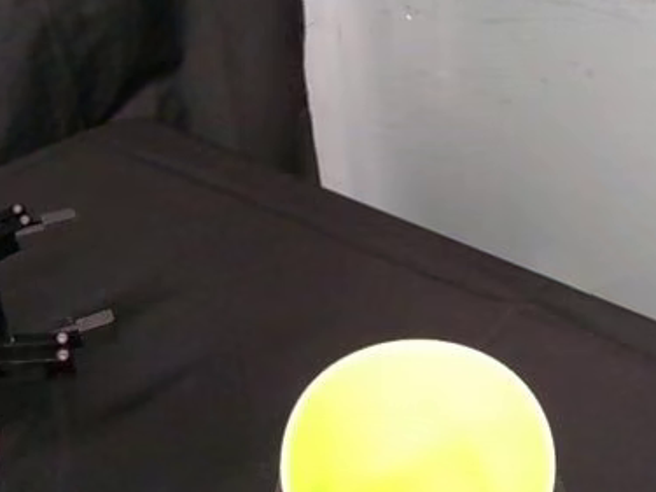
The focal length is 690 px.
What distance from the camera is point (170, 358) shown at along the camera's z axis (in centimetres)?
48.5

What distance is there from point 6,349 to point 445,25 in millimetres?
622

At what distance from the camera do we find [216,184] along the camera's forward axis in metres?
0.69

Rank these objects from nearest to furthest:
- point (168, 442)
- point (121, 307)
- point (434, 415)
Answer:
point (434, 415) → point (168, 442) → point (121, 307)

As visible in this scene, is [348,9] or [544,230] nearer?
[544,230]

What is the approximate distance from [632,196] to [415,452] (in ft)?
2.06

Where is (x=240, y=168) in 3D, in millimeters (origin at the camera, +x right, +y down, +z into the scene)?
(-88, -78, 710)

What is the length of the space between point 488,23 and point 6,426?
607 mm

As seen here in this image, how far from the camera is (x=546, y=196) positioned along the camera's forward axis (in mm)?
803

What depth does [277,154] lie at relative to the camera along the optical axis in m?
0.90

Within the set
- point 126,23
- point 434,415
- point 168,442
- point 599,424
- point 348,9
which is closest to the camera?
point 434,415

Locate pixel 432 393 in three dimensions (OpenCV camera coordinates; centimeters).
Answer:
(2.6, 3.6, 16.8)

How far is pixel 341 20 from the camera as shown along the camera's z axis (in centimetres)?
92.6

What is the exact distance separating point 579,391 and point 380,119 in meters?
0.62

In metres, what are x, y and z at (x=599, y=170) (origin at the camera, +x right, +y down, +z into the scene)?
(0.294, -0.082, 0.732)

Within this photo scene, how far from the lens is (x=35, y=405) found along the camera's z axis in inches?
18.27

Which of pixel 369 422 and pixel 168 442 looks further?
pixel 168 442

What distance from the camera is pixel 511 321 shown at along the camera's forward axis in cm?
46.8

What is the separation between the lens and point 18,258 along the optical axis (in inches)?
24.45

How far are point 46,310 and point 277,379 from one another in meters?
0.21

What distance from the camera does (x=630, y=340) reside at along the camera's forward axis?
0.43 metres

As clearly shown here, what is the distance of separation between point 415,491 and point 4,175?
710mm

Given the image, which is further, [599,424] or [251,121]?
[251,121]
